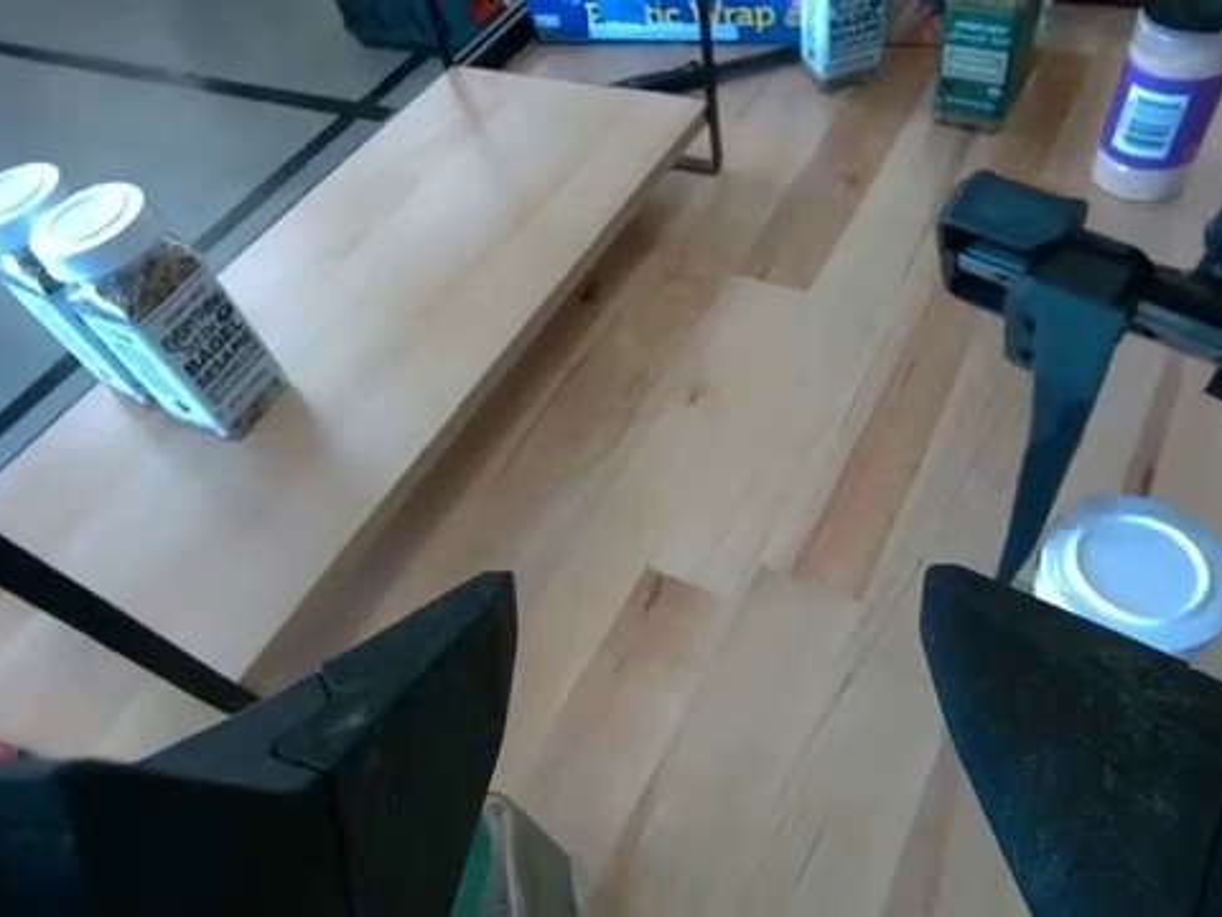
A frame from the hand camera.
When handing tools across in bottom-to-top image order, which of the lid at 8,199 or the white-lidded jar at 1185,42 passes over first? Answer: The lid.
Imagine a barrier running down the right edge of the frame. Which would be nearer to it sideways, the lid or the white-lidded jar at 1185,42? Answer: The white-lidded jar.
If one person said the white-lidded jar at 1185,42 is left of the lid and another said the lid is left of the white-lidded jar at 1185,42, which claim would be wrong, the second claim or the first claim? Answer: The first claim.
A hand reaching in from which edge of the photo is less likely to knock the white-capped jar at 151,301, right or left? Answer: Right.
